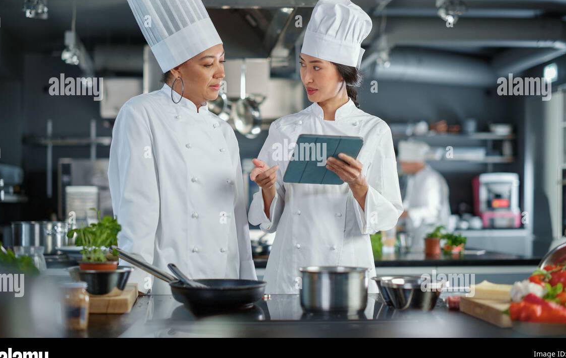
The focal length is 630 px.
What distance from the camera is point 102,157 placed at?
26.0 ft

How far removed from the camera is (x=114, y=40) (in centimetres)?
754

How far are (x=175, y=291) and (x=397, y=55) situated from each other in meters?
6.20

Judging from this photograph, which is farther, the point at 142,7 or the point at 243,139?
the point at 243,139

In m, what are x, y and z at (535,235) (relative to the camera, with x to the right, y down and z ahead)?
(3.04, 0.68, 7.55)

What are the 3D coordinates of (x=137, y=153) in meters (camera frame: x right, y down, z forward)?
(-0.47, -0.08, 2.04)

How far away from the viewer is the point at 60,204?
7450 millimetres

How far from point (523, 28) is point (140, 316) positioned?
18.3 feet

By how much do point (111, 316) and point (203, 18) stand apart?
3.90ft

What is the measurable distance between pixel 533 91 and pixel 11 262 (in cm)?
650

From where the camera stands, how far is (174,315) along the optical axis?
151cm

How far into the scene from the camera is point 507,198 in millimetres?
7713

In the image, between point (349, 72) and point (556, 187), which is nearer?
point (349, 72)

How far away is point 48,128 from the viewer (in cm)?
783

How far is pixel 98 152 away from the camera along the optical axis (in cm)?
787

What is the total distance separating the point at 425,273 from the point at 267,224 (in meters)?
1.88

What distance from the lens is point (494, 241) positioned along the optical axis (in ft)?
24.8

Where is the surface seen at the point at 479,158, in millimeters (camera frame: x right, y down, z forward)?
(2501, -262, 7984)

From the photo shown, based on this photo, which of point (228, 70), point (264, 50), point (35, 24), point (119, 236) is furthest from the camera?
point (35, 24)

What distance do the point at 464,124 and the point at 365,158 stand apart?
250 inches

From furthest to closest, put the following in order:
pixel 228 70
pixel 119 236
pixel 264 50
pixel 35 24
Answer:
pixel 35 24, pixel 228 70, pixel 264 50, pixel 119 236

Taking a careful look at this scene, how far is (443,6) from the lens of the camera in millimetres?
4832

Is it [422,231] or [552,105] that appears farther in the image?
[552,105]
